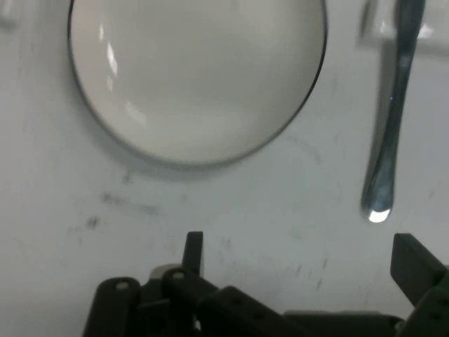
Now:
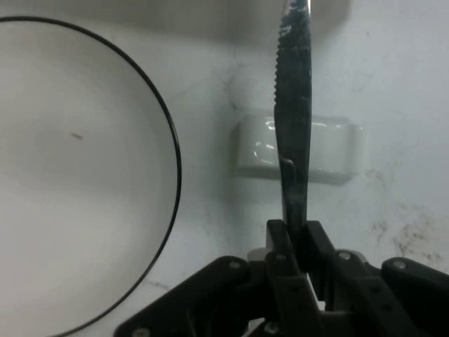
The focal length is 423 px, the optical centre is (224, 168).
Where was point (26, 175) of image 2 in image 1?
[191, 37]
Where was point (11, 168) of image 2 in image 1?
[180, 31]
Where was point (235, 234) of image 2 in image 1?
[354, 94]
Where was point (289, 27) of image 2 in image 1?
out of view
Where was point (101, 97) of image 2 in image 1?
out of view
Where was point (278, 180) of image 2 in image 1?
[395, 51]
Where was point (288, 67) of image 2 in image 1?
out of view
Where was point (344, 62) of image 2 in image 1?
out of view
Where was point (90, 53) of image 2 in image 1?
out of view
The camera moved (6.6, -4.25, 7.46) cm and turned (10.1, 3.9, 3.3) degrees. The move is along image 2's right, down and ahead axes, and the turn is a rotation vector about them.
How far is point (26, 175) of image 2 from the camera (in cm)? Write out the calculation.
In image 1: (191, 37)
Lens distortion: small
With the camera's turn undone = (191, 37) rotated by (-10.1, -3.9, -3.3) degrees = (158, 117)
Disparity in x = 158 - 26 = 132 px
Pixels from centre = 158 - 224 = -66 px
Depth = (focal length * move right - pixels from centre * move ahead) / disparity = (423 * 6.6 - (-66) * 7.46) / 132 = (2791.8 - (-492.36)) / 132 = 3284.16 / 132 = 24.9 cm
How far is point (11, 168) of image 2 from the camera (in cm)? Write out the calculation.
In image 1: (180, 31)
Lens distortion: small
With the camera's turn undone = (180, 31) rotated by (-10.1, -3.9, -3.3) degrees = (147, 112)
Disparity in x = 147 - 11 = 136 px
Pixels from centre = 147 - 224 = -77 px
Depth = (focal length * move right - pixels from centre * move ahead) / disparity = (423 * 6.6 - (-77) * 7.46) / 136 = (2791.8 - (-574.42)) / 136 = 3366.22 / 136 = 24.8 cm
